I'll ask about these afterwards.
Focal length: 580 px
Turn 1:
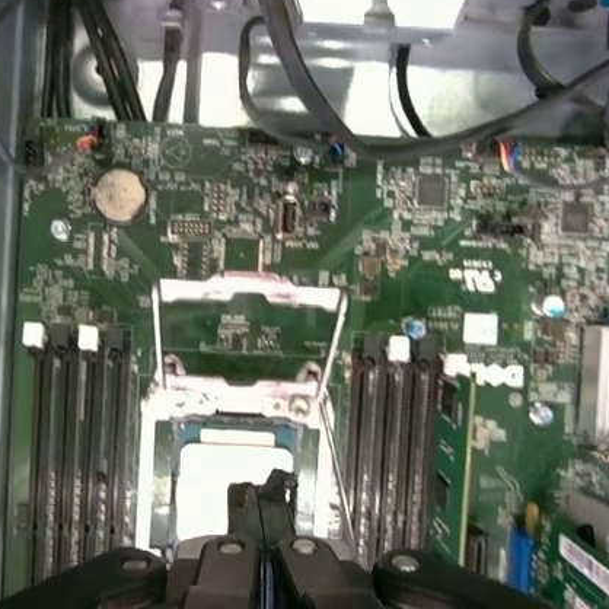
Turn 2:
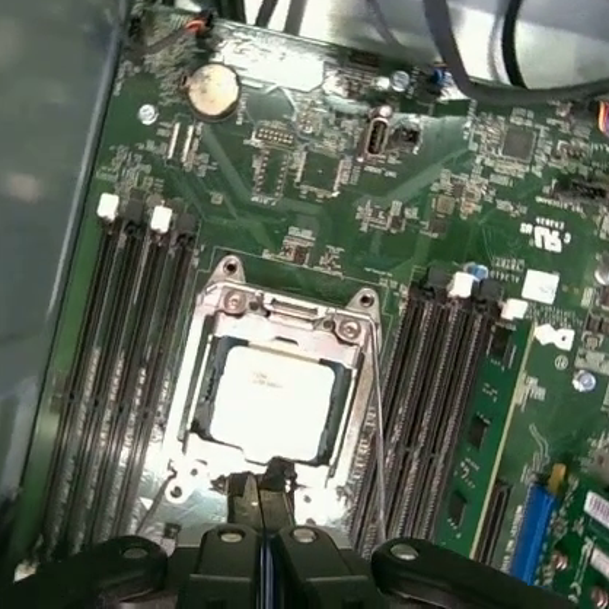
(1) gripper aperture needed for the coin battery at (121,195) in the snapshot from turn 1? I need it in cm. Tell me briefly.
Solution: About 2.2 centimeters across.
